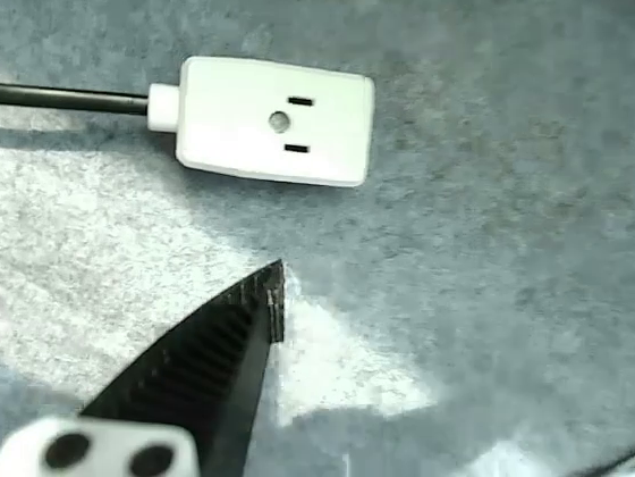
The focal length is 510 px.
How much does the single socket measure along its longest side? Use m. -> 0.056
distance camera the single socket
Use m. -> 0.128
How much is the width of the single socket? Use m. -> 0.029
